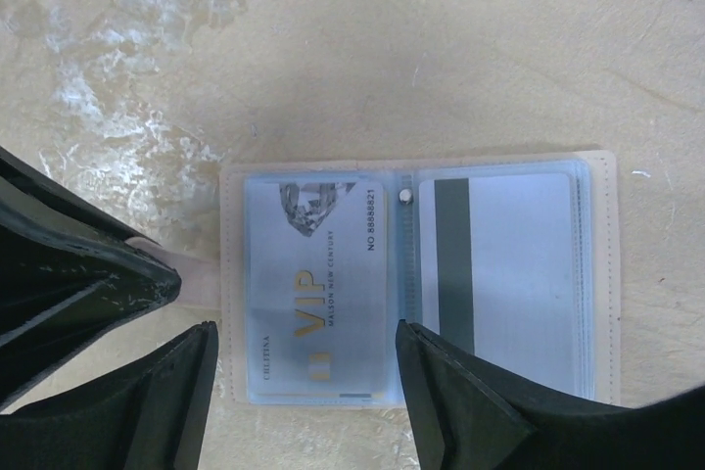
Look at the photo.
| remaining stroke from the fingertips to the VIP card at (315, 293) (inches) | 1.1 |
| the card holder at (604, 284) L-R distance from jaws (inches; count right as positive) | 4.8 |
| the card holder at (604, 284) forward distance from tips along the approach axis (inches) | 0.9 |
